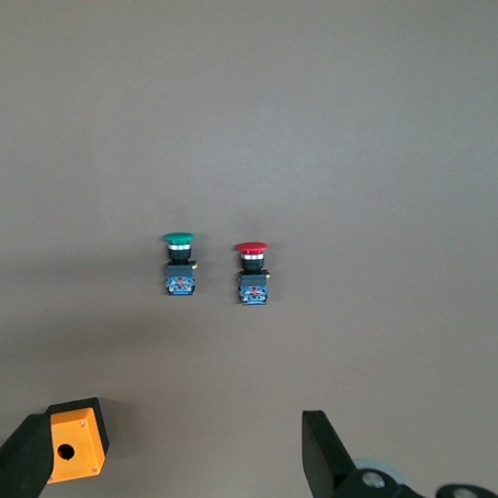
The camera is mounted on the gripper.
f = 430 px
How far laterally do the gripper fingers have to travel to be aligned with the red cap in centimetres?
7.4 cm to the right.
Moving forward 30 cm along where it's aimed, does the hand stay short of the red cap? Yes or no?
Yes.
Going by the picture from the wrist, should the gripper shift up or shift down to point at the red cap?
Up.
